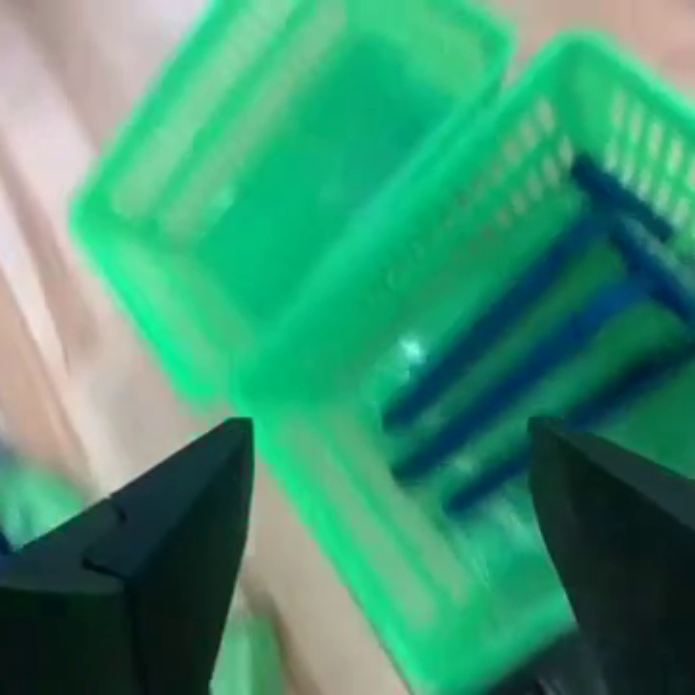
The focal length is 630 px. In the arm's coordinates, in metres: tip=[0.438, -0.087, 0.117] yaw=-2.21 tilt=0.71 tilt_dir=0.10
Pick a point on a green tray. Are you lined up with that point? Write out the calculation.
Green tray: pixel (311, 87)
Spot straight below the gripper: (552, 445)
Error right in the image: about -0.091 m
Error up in the image: about 0.151 m
Image right, in the arm's axes = (cos(yaw), sin(yaw)) = (cos(-2.21), sin(-2.21)) = (-0.597, -0.803)
Image up, in the arm's axes = (-sin(yaw), cos(yaw)) = (0.803, -0.597)
Move = error right * image right + error up * image up = -0.091 * (-0.597, -0.803) + 0.151 * (0.803, -0.597) = (0.176, -0.017) m
Target = tip + move = (0.438, -0.087) + (0.176, -0.017) = (0.614, -0.104) m
Length of the move = sqrt(0.176^2 + (-0.017)^2) = 0.177 m
Lined up (within 0.02 m)? 0.177 >= 0.02, so no
